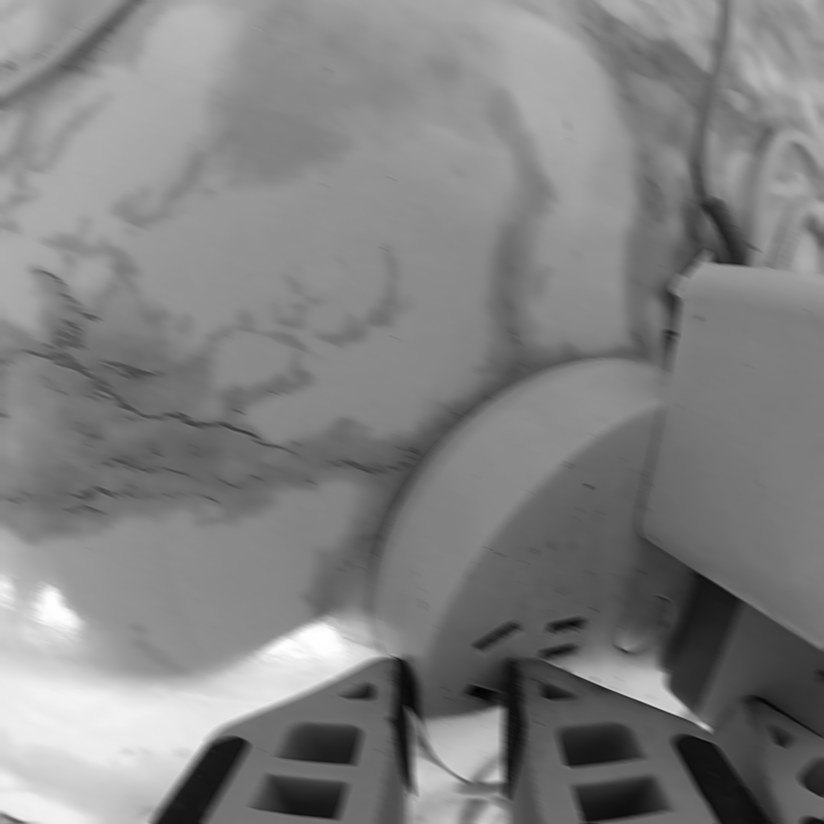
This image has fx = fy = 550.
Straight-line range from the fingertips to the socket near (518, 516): 0.037 meters.
